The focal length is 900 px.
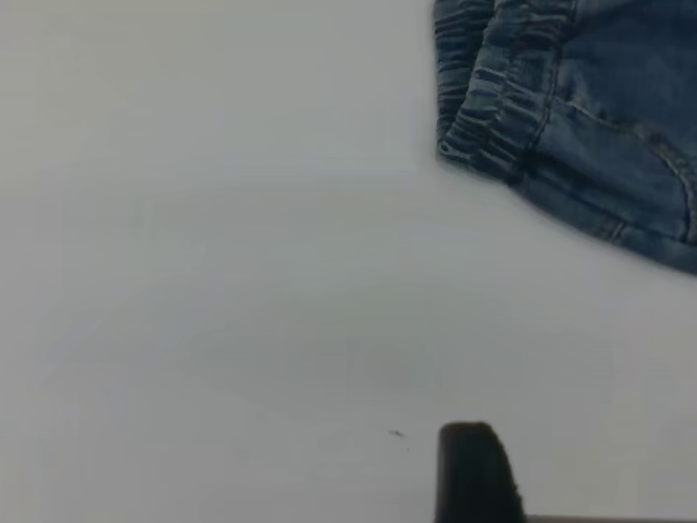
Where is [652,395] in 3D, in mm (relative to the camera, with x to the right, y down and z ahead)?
(124, 55, 371)

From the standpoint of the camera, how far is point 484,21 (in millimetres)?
448

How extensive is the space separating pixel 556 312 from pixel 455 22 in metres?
0.157

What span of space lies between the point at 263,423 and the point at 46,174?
16.1 centimetres

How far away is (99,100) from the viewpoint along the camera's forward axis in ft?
1.447

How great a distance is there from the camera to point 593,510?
34.6 cm

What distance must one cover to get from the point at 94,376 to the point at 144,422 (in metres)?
0.030

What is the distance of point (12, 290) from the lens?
1.298ft

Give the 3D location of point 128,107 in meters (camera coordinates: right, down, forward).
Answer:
(-0.107, -0.075, 0.439)

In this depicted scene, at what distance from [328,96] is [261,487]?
0.192 m

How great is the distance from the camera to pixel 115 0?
46.9 centimetres

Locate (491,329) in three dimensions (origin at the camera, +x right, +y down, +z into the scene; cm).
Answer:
(6.1, 2.9, 38.7)

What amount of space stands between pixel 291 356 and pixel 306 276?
39 millimetres

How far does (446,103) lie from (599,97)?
0.231 ft

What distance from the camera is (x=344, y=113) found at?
0.436 meters

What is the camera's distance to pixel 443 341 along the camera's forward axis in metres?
0.385

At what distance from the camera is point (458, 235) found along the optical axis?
41.0cm

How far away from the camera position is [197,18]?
464 mm
